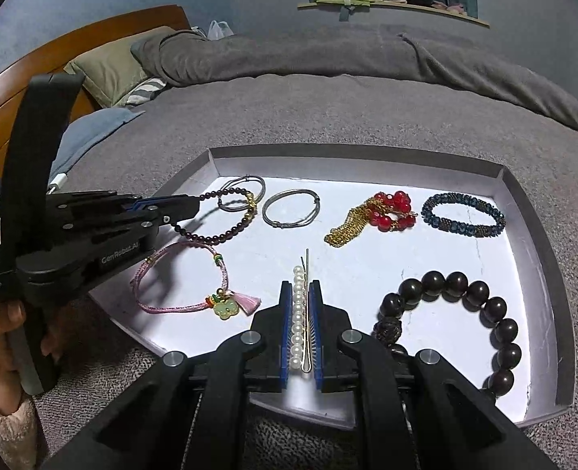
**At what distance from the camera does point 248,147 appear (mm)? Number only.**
232

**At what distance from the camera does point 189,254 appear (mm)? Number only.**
185

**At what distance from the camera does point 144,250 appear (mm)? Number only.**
115

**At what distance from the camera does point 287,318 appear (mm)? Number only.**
91

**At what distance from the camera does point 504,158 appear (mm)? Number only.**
209

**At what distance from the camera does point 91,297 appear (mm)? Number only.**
133

